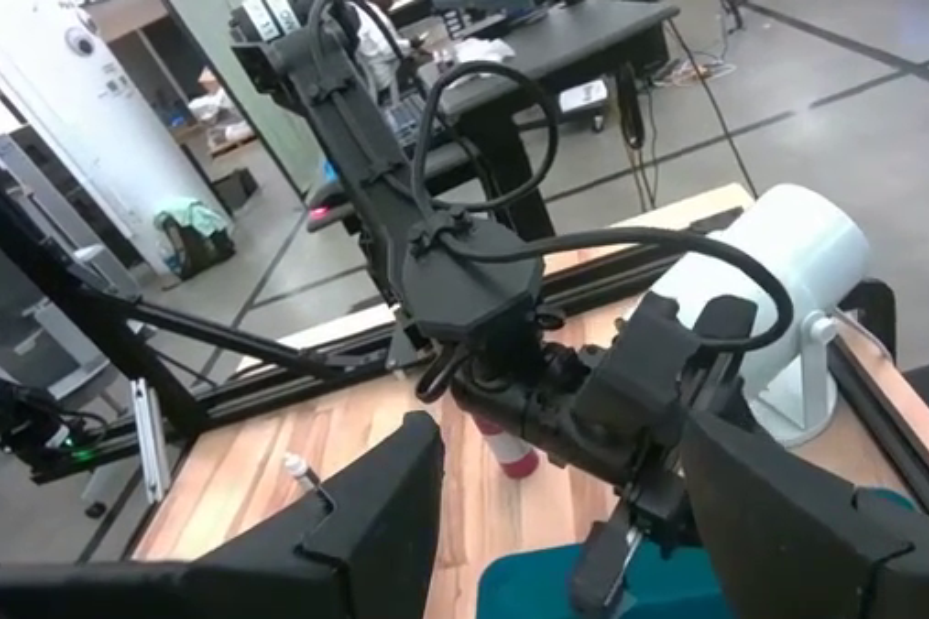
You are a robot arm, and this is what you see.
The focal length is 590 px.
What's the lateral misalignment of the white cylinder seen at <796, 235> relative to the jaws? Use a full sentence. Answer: The side offset from the fingertips to the white cylinder seen at <796, 235> works out to 17.8 centimeters right.
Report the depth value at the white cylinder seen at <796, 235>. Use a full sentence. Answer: Along the camera's viewing axis, the white cylinder seen at <796, 235> is 38.5 centimeters out.
